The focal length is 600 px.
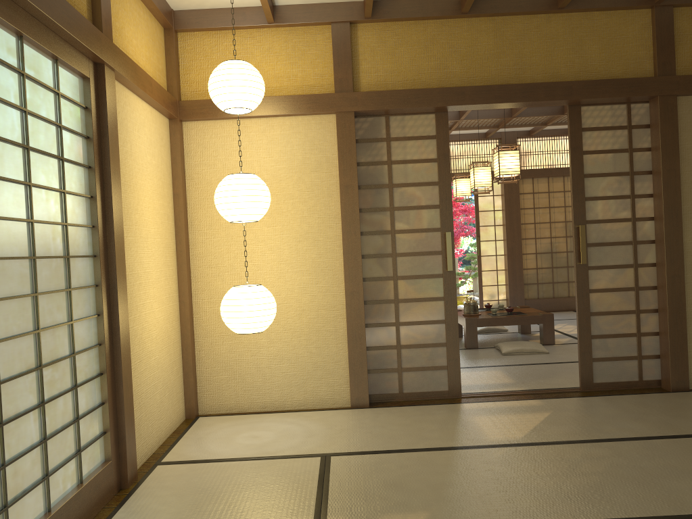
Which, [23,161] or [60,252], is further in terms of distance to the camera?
[60,252]

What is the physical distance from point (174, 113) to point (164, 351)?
1.71 m

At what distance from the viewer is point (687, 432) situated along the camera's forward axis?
3565 millimetres

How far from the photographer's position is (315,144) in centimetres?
454

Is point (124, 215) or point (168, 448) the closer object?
point (124, 215)

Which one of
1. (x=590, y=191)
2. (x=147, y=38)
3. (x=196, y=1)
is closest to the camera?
(x=147, y=38)

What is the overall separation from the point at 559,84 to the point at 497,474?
2.90 metres

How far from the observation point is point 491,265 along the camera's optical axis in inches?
395

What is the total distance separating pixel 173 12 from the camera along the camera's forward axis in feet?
14.6

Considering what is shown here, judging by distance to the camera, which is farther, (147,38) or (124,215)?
(147,38)

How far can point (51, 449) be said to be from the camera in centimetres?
252

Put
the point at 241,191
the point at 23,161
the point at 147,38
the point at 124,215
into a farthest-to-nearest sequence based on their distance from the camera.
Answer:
the point at 147,38 > the point at 241,191 > the point at 124,215 > the point at 23,161

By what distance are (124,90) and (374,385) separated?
276cm

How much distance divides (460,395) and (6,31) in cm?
378

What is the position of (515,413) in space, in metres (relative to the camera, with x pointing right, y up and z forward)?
(1.16, -1.06, 4.13)

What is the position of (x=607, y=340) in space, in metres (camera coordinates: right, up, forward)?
(2.05, -0.63, 4.70)

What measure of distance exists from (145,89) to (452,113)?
5.39 metres

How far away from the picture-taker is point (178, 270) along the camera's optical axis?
445 cm

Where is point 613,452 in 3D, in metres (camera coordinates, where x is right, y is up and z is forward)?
(1.47, -1.06, 3.29)

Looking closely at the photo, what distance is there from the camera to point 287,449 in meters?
3.63

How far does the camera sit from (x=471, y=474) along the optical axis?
122 inches

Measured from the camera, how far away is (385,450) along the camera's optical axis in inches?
138

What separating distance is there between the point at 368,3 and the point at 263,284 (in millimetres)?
2163
